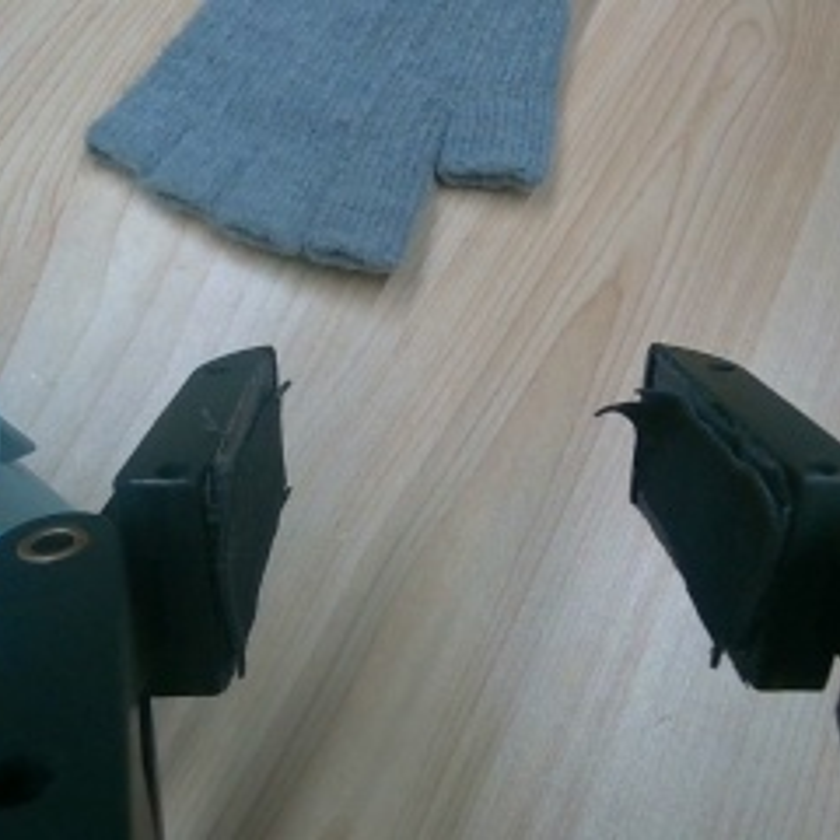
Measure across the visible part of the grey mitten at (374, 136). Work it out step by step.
Actual span ≈ 12.3 cm
Opposite edges: (89, 136), (551, 136)
Apparent span = 551 − 89 = 462 px
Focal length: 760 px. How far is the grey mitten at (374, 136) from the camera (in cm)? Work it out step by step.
Depth = focal length × actual span ÷ apparent span = 760 × 12.3 ÷ 462 = 20.2 cm
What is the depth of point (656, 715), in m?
0.159
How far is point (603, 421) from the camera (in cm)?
18.3
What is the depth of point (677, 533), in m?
0.100
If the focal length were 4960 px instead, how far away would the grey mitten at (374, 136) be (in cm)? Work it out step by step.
Depth = focal length × actual span ÷ apparent span = 4960 × 12.3 ÷ 462 = 132.1 cm
